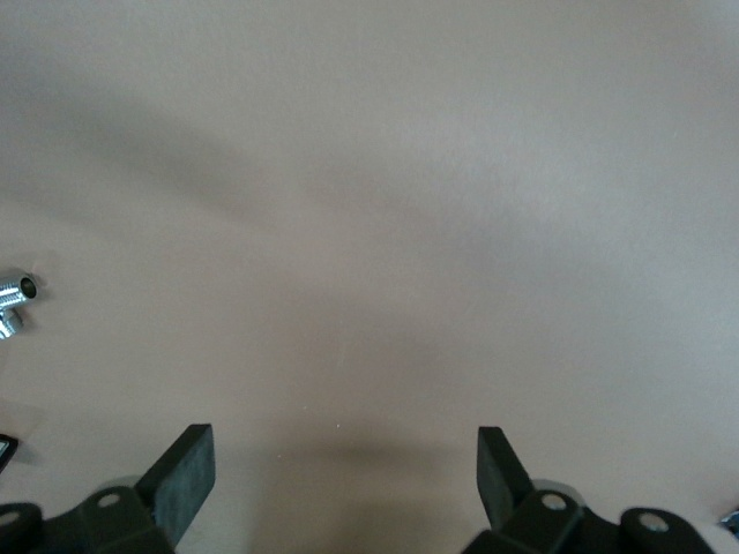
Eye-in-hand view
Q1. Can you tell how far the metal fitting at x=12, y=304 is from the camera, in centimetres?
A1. 28.4 cm

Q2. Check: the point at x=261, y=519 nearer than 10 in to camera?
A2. no

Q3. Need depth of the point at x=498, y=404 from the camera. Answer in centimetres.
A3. 41.2 cm

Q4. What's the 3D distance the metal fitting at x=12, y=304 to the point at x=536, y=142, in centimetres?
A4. 36.5 cm

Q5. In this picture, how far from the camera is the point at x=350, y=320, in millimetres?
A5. 349 mm

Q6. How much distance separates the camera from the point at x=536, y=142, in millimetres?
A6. 313 mm

